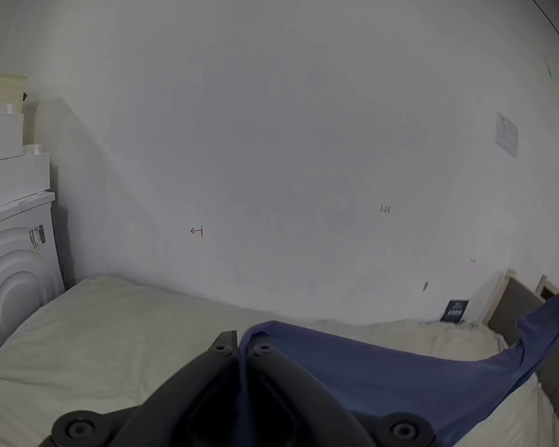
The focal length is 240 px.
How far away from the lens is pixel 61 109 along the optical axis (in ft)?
2.013

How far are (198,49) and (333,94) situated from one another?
472 mm

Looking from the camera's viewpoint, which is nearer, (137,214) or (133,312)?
(133,312)

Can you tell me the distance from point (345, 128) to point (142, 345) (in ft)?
2.976

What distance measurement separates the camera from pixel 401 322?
914mm

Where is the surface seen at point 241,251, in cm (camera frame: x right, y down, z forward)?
(-13.2, 10.0, 82.0)

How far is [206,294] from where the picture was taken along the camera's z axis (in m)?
0.862

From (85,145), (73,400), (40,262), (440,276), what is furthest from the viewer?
(440,276)

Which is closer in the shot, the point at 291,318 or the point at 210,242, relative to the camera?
the point at 210,242

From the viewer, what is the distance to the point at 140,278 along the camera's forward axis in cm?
83.4

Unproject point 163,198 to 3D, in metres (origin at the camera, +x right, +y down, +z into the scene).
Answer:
(-0.403, -0.093, 0.754)

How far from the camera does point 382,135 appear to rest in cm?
73.0

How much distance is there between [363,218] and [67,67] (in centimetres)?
136.2

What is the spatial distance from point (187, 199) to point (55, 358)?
655 millimetres

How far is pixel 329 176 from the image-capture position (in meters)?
0.762

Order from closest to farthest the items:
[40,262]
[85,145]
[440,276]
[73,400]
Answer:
[73,400] → [40,262] → [85,145] → [440,276]

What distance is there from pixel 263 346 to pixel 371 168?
781 millimetres

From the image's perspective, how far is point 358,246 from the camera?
83.6 centimetres

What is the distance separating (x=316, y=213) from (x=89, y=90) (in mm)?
996

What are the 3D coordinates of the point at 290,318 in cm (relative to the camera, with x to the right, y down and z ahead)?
(5.1, 37.6, 88.9)

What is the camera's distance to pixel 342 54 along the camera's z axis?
648 millimetres

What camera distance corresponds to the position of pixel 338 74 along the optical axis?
2.196 ft
